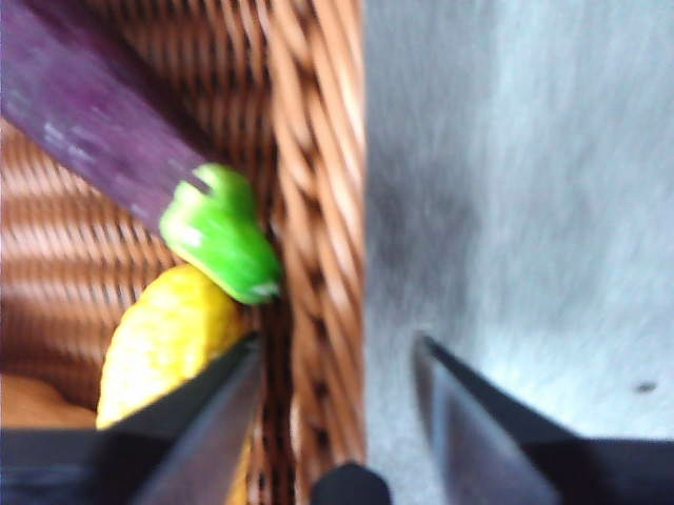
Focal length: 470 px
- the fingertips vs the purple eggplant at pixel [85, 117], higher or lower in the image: lower
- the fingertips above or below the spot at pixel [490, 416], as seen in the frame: above
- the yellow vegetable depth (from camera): 12.3 cm
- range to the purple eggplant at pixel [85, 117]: 11.7 cm
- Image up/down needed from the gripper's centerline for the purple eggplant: up
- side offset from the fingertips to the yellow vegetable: 4.5 cm to the left
